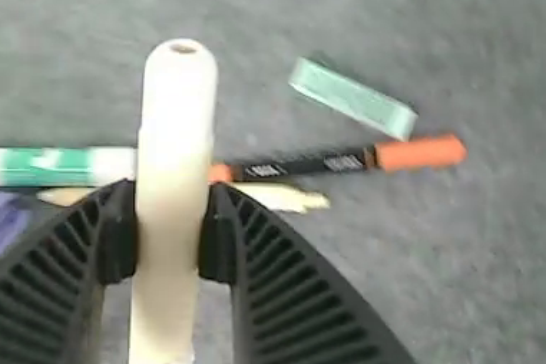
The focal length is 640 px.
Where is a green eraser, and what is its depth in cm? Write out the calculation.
Pixel: (353, 101)
Endpoints: (293, 72), (413, 127)
Apparent size = √((413 − 293)² + (127 − 72)²) = 132 px
Physical size ≈ 6.6 cm
Depth = focal length × physical size / apparent size = 640 × 6.6 / 132 = 32.0 cm
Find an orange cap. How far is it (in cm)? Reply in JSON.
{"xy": [422, 154], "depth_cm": 31.3}
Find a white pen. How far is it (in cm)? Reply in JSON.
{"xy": [176, 112], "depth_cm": 11.6}
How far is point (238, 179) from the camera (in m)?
0.326
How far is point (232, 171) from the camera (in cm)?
33.1
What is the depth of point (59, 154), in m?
0.336
